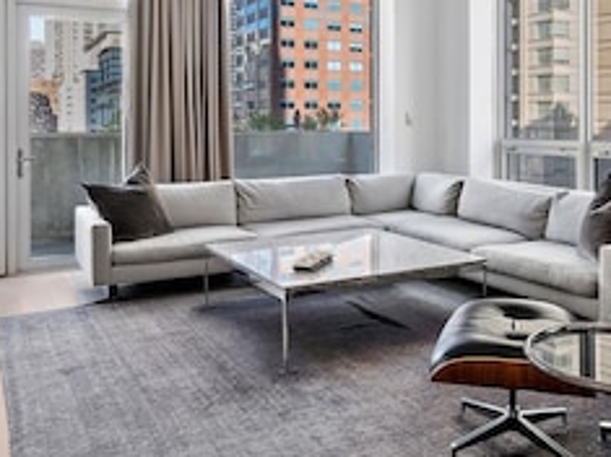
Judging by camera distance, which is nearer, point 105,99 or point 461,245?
point 461,245

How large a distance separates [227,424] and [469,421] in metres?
0.93

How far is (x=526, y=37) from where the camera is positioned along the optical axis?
6.05 metres

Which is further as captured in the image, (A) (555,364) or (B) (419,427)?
(B) (419,427)

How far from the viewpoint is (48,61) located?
5.44m

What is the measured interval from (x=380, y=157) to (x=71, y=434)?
4.49 m

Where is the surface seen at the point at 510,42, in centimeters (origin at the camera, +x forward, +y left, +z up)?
(624, -193, 174)

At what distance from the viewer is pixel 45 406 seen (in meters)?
3.12

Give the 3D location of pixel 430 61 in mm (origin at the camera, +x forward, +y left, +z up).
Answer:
(6664, -1243, 1662)

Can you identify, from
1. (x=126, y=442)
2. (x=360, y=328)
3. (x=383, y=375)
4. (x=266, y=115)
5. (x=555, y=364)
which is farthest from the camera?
(x=266, y=115)

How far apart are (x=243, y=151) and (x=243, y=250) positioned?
2.18 m

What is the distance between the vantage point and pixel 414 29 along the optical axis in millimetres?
6550

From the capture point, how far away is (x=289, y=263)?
3832 millimetres

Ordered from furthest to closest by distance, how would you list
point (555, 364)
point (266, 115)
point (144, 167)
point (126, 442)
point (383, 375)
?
point (266, 115) → point (144, 167) → point (383, 375) → point (126, 442) → point (555, 364)

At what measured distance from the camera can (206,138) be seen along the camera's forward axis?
5805 mm

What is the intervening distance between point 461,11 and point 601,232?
3254mm

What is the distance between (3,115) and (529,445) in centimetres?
434

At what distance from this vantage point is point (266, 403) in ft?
9.99

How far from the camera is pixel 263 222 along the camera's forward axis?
5539 mm

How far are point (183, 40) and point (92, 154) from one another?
3.79 ft

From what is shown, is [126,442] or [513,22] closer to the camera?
[126,442]

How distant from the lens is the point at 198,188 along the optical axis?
5.42m

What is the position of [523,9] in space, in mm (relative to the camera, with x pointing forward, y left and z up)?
(6051, -2003, 2008)
